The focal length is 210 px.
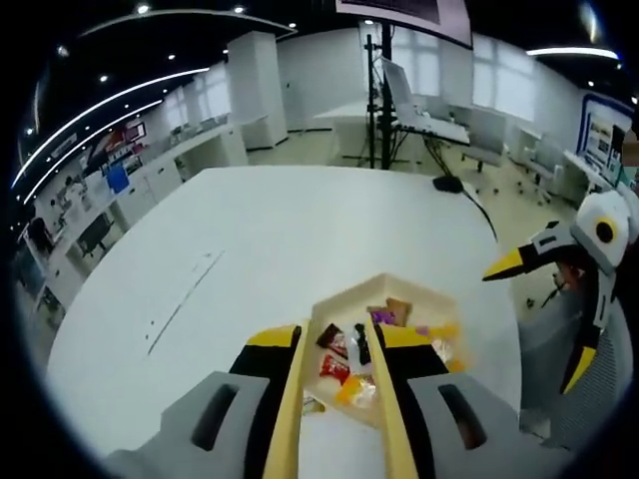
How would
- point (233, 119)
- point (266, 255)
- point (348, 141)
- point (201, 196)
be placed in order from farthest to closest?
1. point (233, 119)
2. point (348, 141)
3. point (201, 196)
4. point (266, 255)

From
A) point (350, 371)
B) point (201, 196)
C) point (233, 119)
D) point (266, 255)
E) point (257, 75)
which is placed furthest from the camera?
point (233, 119)

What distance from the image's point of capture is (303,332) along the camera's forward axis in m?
0.099

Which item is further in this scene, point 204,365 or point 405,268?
point 405,268

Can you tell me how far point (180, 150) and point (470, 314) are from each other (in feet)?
9.864

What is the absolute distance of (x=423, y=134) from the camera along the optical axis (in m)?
0.583

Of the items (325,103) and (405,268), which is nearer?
(405,268)

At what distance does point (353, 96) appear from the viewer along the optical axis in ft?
11.700

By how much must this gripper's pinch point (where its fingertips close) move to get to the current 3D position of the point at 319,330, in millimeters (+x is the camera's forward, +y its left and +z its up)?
(129, 17, -71)

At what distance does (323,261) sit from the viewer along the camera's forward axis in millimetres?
373

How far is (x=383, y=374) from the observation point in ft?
0.202

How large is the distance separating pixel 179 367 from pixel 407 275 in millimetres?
407

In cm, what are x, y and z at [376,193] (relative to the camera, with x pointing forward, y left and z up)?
(54.6, -11.1, 11.5)

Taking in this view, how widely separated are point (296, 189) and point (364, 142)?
5.847ft

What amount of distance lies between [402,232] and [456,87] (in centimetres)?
437.8

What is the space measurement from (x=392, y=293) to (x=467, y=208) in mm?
351

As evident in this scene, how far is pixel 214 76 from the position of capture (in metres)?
3.164

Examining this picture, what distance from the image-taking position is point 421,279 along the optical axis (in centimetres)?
32.1

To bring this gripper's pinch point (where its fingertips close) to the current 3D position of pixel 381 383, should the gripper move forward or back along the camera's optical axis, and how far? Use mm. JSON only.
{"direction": "back", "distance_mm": 67}

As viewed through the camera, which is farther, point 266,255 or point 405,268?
point 266,255

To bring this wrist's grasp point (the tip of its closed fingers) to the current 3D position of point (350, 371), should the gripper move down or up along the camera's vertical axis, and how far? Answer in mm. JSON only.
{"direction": "down", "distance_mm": 105}

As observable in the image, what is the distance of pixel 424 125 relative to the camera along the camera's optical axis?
62.2cm

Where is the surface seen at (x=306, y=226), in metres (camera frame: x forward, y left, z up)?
(0.458, 0.064, 0.023)

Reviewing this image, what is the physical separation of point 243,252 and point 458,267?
1.377ft

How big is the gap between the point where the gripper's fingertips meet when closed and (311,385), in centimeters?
13.7

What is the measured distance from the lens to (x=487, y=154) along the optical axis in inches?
73.36

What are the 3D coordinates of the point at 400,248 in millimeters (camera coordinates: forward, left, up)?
(381, -123, -23)
